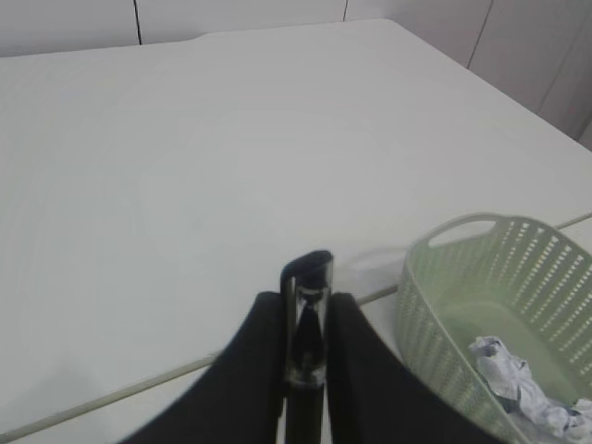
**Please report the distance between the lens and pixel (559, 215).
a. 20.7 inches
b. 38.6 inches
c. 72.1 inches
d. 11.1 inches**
a

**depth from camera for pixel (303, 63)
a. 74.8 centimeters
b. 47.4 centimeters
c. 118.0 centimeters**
a

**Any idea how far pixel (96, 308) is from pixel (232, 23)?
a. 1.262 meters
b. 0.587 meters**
b

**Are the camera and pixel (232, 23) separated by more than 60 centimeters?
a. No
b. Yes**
b

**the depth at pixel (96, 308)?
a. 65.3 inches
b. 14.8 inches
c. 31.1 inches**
b

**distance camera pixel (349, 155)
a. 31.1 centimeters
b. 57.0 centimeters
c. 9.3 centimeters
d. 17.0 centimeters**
b

